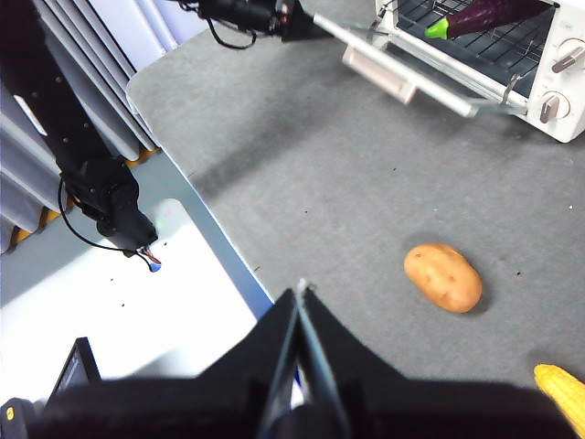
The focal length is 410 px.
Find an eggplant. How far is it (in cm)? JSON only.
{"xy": [482, 16], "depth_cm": 53.1}
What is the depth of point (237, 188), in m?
0.650
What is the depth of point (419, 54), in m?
0.662
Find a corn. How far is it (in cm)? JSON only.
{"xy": [555, 381], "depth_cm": 40.0}
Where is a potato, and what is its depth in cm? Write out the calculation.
Position in the image: (437, 269)
Opposite edges: (417, 246), (472, 306)
Span in the image = √((472 - 417)² + (306 - 246)²) = 81 px
Physical span ≈ 8.7 cm
Depth = focal length × physical span / span in the image = 410 × 8.7 / 81 = 44.0 cm
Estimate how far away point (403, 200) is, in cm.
57.4
